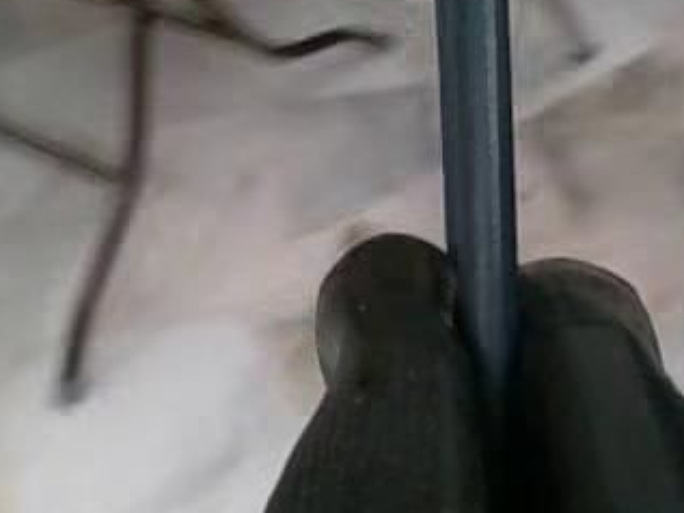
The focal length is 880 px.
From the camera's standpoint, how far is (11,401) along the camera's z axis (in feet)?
2.977

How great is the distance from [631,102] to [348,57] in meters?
0.365

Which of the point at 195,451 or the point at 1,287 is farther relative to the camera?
the point at 1,287

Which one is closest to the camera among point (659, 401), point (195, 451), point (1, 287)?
point (659, 401)

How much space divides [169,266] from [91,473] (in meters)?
0.234

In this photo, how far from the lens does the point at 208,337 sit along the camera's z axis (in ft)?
3.009

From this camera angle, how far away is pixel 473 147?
8.1cm

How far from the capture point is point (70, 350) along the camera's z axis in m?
0.867

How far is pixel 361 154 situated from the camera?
3.397 ft

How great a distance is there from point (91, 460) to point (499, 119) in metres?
0.848

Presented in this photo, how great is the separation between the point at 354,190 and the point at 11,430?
434mm

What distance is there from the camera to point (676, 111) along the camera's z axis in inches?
40.06

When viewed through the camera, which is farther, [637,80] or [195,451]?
[637,80]

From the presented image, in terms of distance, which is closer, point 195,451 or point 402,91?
point 195,451

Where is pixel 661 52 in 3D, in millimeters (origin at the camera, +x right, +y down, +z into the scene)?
(405, -259, 1077)

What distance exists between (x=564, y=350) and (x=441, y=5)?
0.113ft

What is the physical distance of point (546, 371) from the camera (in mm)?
72

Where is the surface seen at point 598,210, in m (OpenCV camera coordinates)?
(0.283, -0.051, 0.947)

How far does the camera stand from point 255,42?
0.904 m

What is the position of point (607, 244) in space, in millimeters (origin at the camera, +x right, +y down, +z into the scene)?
(285, -12, 920)

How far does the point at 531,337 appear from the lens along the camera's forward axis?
7.8 centimetres

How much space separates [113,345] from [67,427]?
9.3 centimetres

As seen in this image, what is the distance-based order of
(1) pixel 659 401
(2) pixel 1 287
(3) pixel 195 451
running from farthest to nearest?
(2) pixel 1 287
(3) pixel 195 451
(1) pixel 659 401
